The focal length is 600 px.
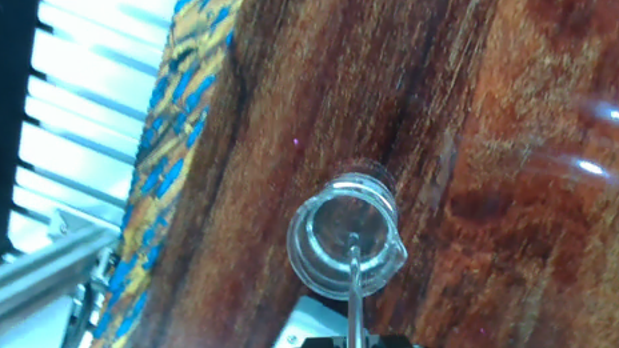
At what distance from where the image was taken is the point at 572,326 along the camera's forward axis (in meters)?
0.510

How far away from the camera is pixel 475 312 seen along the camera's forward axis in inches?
20.49

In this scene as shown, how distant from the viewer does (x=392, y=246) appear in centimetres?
43.9

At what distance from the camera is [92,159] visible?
55.3cm

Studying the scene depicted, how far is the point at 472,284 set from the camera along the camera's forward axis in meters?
0.517

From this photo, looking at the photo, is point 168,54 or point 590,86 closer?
point 590,86

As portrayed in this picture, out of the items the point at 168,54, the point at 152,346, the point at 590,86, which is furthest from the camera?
the point at 152,346

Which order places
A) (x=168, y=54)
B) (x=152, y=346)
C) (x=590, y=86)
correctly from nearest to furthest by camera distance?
(x=590, y=86) → (x=168, y=54) → (x=152, y=346)

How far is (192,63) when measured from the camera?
1.727ft

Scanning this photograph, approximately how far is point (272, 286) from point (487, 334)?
0.197 meters

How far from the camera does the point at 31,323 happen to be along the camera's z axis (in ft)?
1.889

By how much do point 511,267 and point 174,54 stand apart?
1.126 feet

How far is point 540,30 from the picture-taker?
481 mm

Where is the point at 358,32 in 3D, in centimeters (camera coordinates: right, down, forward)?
(4.1, -11.7, 50.2)

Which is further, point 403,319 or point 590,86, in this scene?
point 403,319

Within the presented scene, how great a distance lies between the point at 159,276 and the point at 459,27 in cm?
34.1

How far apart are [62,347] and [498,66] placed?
0.465 m

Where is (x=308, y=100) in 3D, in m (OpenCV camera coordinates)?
(0.000, -0.062, 0.516)

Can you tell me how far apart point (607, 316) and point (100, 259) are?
0.438 metres

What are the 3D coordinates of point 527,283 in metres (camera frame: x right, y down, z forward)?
(0.190, 0.095, 0.510)

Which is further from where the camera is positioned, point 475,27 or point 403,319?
point 403,319

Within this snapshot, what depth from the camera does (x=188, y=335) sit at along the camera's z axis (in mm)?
561

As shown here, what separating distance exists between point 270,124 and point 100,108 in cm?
14.9
